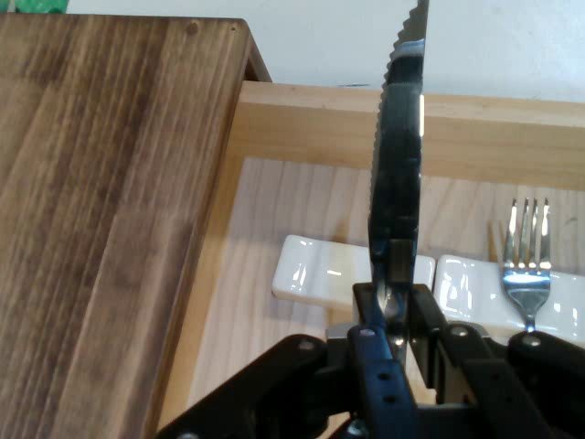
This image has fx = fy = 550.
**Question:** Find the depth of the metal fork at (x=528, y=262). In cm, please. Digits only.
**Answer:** 36.3

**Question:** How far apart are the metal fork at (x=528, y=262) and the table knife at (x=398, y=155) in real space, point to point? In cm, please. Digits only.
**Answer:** 24.6

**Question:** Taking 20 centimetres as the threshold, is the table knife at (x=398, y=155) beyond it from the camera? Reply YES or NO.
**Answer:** NO.

